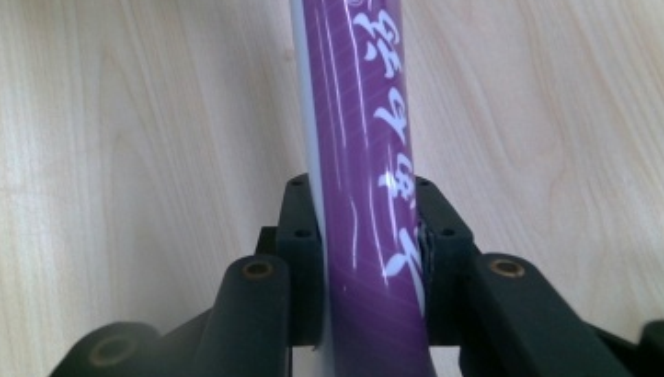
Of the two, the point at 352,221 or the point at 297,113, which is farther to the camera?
the point at 297,113

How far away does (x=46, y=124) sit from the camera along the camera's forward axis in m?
0.167

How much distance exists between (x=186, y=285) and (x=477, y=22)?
0.178 metres

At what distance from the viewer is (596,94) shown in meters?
0.189

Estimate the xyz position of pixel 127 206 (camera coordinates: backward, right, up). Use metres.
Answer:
(-0.162, -0.084, -0.008)

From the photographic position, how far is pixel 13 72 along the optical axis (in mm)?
170

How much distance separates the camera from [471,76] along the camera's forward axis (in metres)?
0.186

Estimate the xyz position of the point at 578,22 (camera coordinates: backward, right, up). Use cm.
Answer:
(-19.6, 12.1, 8.1)

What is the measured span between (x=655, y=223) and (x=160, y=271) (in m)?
0.212

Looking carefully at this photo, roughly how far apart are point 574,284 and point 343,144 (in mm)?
144

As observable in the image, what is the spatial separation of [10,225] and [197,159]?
79 mm

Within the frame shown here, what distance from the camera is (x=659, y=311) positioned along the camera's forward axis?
171 mm

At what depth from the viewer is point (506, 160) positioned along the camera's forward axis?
179 millimetres

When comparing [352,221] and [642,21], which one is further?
[642,21]

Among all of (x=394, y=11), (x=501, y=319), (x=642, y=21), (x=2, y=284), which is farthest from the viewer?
(x=642, y=21)

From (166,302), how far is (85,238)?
4.3cm

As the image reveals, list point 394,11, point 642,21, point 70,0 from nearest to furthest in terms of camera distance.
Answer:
point 394,11 → point 70,0 → point 642,21

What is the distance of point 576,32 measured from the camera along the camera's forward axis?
0.640 ft

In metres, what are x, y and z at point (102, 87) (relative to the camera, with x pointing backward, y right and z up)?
(-0.172, -0.101, 0.045)

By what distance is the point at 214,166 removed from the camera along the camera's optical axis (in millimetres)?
168

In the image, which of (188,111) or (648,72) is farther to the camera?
(648,72)

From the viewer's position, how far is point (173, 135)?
0.170 metres

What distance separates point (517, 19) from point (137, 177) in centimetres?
19.1
